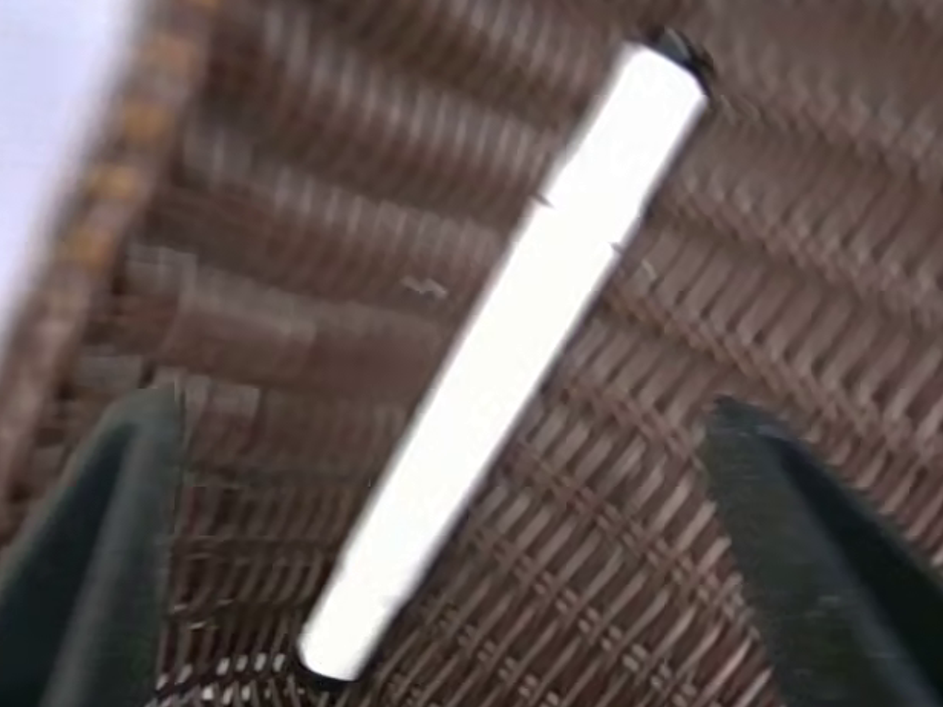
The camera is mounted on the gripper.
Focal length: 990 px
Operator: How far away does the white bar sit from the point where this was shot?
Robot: 20.3 cm.
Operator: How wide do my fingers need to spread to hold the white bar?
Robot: 2.0 cm.
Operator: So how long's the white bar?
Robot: 15.4 cm.
